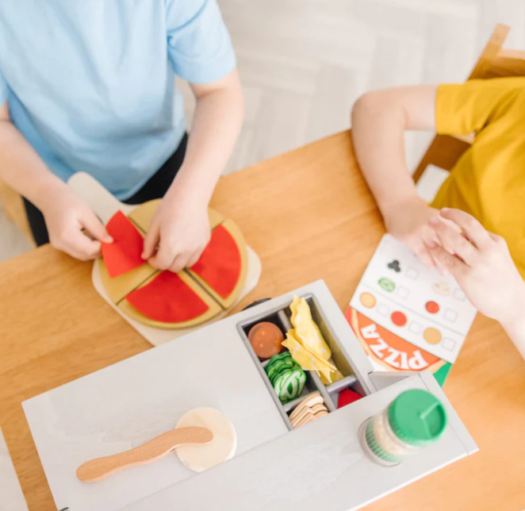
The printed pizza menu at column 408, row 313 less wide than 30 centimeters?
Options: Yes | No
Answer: Yes
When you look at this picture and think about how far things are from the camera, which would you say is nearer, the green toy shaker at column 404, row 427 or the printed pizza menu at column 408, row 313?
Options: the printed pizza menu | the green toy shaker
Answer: the green toy shaker
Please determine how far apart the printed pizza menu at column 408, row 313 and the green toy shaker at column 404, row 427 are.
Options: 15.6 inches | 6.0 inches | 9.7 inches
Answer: 15.6 inches
